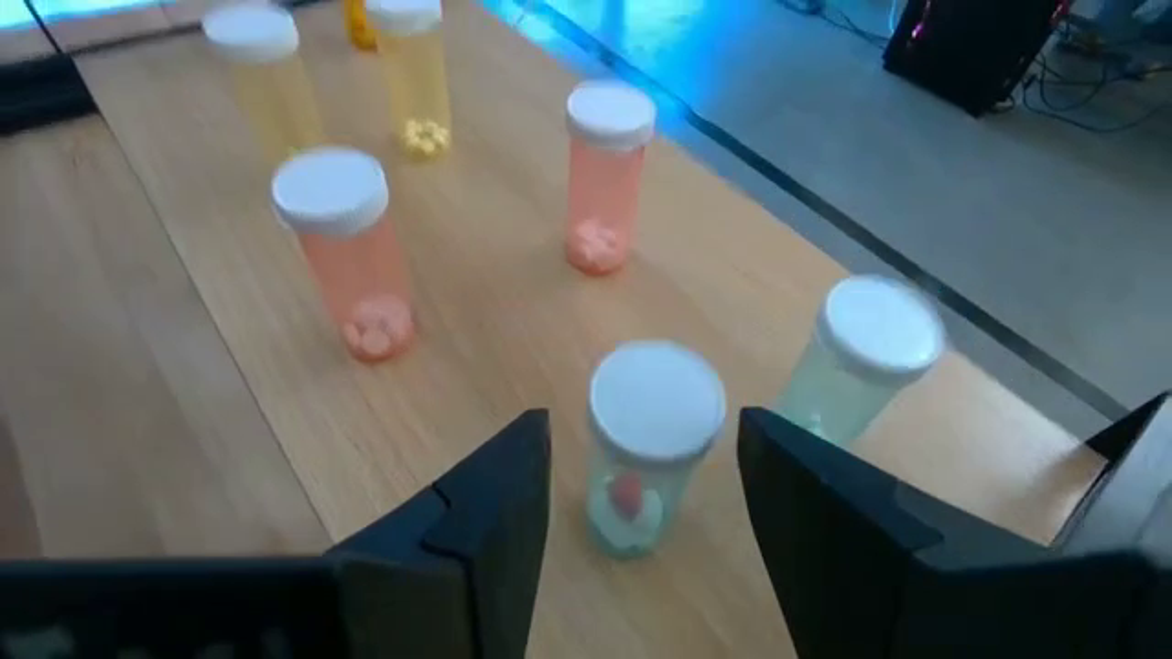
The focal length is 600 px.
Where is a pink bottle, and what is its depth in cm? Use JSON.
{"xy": [608, 107], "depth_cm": 17.3}
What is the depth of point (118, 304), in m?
0.37
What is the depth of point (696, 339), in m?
0.21
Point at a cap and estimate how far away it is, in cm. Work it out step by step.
Location: (332, 194)
Opposite edges: (271, 191), (387, 191)
Size in the image = 387 − 271 = 116 px
True size ≈ 2.6 cm
Distance from the camera = focal length × true size ÷ size in the image = 600 × 2.6 ÷ 116 = 13.4 cm
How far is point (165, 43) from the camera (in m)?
0.29
